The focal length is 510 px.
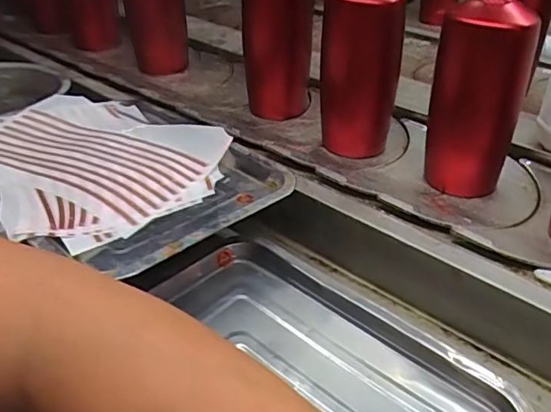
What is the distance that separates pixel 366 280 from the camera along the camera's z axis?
48.5 cm

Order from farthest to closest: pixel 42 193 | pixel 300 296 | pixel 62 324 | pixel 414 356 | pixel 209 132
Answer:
pixel 209 132, pixel 42 193, pixel 300 296, pixel 414 356, pixel 62 324

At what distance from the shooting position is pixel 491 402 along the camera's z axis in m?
0.323

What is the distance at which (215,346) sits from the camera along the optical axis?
0.661ft

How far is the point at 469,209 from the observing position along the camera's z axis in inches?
18.32

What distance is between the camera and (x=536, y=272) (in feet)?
1.310

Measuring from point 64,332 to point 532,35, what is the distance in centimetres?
41.5

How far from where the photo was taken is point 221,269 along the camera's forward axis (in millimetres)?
440

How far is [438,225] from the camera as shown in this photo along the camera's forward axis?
0.449 metres

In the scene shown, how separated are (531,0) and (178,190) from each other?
0.510m

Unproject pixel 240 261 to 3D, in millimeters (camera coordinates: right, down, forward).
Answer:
(-30, 48, 446)

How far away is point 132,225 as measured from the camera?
16.40 inches

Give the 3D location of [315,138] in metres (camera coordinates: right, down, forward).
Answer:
(0.048, -0.080, 0.593)

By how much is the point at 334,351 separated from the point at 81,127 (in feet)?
1.261

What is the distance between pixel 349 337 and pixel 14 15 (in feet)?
3.828

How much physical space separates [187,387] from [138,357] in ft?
0.065

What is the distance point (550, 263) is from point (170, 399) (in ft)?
1.144

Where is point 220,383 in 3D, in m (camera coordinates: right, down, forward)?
(-0.019, 0.063, 0.187)

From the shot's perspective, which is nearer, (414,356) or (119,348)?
(119,348)

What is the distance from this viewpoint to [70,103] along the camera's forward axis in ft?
1.980

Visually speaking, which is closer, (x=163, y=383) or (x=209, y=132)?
(x=163, y=383)

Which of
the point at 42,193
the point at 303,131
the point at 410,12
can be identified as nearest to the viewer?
the point at 42,193

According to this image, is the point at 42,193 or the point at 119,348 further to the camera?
the point at 42,193
